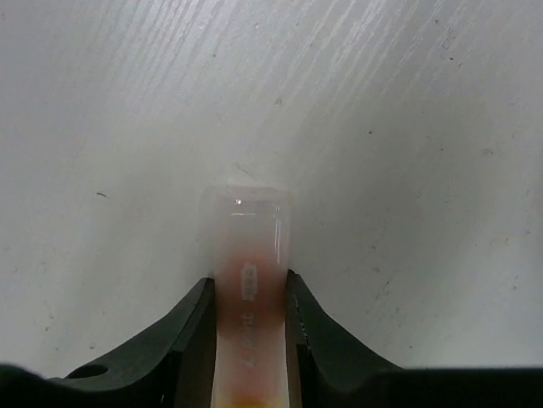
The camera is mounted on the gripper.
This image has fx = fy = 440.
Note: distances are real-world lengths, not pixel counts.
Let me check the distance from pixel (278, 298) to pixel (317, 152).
Around 47 mm, point to point.
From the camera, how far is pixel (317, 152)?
Depth: 133 mm.
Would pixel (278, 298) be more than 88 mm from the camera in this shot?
yes
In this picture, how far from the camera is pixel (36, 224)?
Close to 144 mm.
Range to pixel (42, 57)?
About 127 mm.
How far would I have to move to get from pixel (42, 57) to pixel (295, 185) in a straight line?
Straight line: 83 mm.
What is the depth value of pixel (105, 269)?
Its depth is about 148 mm.
